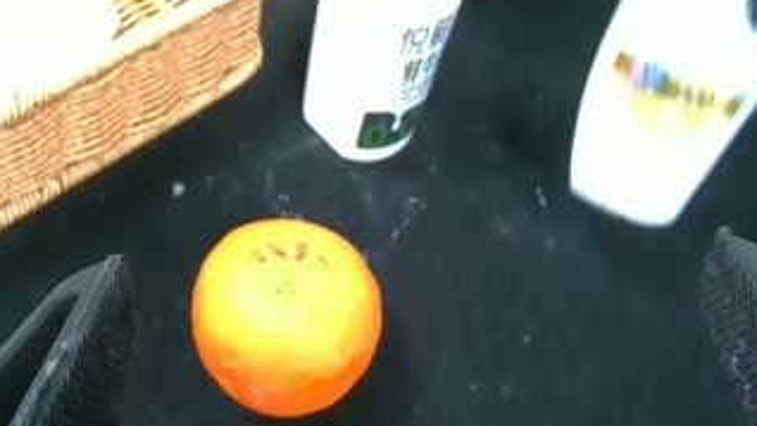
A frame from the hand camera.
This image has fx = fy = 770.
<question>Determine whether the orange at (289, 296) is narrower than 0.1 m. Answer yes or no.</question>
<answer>Yes</answer>
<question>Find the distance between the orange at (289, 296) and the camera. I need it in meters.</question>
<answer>Looks like 0.268 m.</answer>
